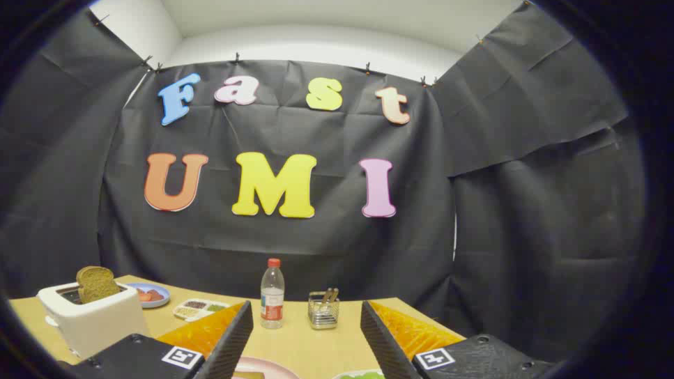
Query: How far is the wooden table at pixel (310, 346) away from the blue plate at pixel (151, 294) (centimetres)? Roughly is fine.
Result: Just about 54 cm.
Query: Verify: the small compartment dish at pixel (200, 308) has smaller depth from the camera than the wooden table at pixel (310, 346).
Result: No
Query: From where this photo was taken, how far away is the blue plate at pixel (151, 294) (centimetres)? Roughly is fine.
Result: I'd say 45 cm.
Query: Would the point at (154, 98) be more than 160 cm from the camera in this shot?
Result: No
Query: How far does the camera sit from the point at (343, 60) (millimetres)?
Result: Looks like 1223 mm.
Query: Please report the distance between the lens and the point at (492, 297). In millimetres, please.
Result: The point at (492, 297) sits about 664 mm away.
